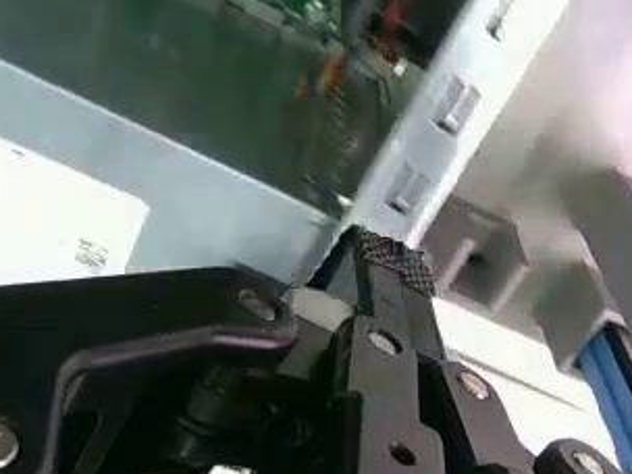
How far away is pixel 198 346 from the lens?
3.98 inches

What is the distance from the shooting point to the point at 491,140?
0.361 meters

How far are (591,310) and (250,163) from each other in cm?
20.5

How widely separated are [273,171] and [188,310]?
0.116m

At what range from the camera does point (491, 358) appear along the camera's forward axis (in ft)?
1.364

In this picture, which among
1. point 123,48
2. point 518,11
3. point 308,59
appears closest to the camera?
point 518,11

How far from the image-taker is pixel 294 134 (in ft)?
0.810

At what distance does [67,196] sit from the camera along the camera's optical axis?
0.697ft

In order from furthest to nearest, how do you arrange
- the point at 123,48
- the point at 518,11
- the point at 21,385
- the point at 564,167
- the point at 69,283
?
the point at 564,167, the point at 123,48, the point at 518,11, the point at 69,283, the point at 21,385

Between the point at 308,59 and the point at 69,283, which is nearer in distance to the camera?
the point at 69,283

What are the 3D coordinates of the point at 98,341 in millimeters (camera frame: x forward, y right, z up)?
(90, -24, -12)

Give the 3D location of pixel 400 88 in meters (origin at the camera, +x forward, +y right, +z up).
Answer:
(0.286, 0.028, 0.050)

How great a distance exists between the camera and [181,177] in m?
0.209

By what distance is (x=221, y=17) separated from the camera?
1.036 ft

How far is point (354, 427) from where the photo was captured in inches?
3.66

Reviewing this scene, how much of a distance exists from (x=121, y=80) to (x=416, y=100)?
0.083 m

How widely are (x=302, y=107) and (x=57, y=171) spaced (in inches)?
3.52

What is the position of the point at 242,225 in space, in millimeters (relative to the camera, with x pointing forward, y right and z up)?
(213, -19, 3)

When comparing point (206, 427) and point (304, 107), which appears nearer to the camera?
point (206, 427)

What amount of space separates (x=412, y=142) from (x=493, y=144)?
184mm

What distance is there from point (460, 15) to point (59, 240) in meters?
0.116

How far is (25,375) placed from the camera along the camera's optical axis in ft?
0.262

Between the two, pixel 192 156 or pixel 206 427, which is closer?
pixel 206 427
